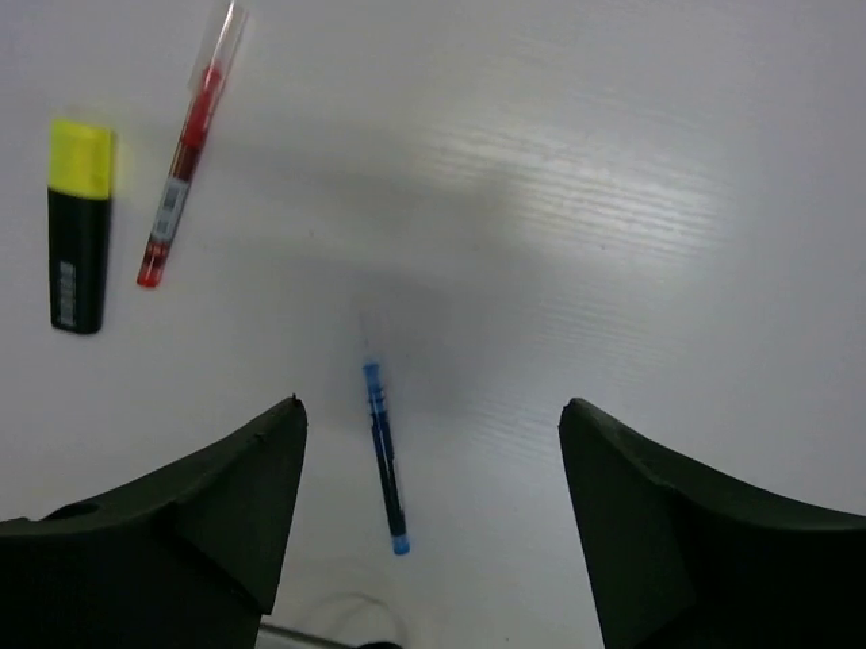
Forward distance along the gripper's pointing direction, fingertips to the yellow highlighter seen at (x=80, y=223)? Round it. Spell it out.
thirteen centimetres

The red pen seen at (x=183, y=150): left or right of the hand?
left

Left or right of the gripper: the blue pen seen at (x=386, y=453)?
left

Determine if the end effector, advanced 10 centimetres along its pointing direction, would still be short of the red pen seen at (x=183, y=150). (Y/N)
Y

